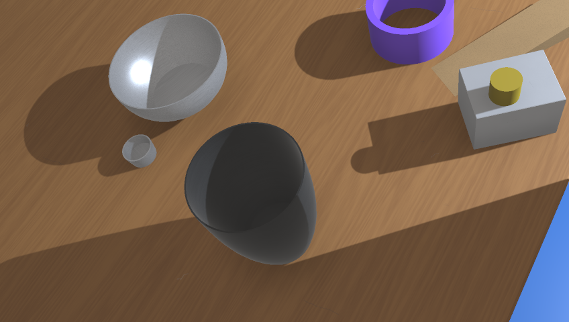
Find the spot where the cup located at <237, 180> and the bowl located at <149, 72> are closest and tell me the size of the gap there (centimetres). 11
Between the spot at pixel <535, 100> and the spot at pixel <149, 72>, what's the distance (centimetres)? 43
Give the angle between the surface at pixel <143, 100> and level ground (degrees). 43
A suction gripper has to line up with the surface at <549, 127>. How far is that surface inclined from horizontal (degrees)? 90
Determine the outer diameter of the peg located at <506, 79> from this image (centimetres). 3
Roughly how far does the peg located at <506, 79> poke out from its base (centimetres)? 2
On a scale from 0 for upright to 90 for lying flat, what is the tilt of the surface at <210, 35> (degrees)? 17
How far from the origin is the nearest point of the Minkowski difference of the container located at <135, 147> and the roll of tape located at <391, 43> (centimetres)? 27
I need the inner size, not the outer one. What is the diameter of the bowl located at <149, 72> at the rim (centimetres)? 13
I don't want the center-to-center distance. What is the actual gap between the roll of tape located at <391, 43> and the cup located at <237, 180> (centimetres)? 18
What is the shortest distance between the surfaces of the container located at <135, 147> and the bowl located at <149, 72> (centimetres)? 2
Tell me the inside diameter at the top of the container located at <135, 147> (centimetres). 3
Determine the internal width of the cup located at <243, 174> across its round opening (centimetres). 10
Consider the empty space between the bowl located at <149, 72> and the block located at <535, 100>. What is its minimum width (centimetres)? 24
